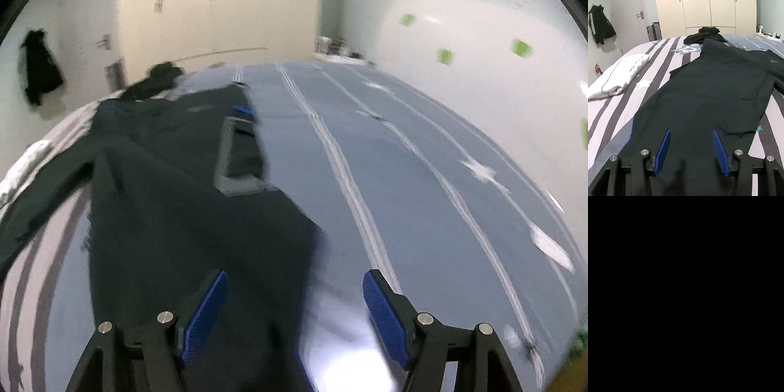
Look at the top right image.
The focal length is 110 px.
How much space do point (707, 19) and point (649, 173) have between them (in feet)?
5.778

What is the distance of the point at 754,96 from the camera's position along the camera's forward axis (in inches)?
9.49

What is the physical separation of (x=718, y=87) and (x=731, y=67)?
0.494 ft

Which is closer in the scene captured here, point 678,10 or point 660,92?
point 660,92

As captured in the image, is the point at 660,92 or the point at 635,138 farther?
the point at 660,92

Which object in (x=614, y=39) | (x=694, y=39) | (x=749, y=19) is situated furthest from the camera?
(x=614, y=39)

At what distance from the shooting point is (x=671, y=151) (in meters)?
0.181

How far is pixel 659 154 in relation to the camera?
0.246 ft

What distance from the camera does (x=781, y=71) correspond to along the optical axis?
32.4 centimetres

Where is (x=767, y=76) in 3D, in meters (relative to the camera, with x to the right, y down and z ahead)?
(0.271, -0.077, 0.291)

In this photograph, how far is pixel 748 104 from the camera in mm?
230

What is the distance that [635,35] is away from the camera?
188.0 centimetres

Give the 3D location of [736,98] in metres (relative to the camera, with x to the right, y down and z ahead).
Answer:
(0.123, 0.001, 0.251)

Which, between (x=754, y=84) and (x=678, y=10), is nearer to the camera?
(x=754, y=84)

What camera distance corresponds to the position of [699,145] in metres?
0.181

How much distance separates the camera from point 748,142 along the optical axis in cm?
16.8

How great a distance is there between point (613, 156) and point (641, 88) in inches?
12.82

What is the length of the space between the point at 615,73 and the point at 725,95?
1.469 ft

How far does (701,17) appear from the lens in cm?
128.7

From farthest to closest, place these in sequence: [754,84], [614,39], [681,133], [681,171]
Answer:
1. [614,39]
2. [754,84]
3. [681,133]
4. [681,171]

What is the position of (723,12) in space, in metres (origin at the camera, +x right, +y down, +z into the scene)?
(0.516, -1.276, 1.192)

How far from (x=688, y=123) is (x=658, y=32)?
1779mm

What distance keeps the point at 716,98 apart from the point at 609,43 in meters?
2.564
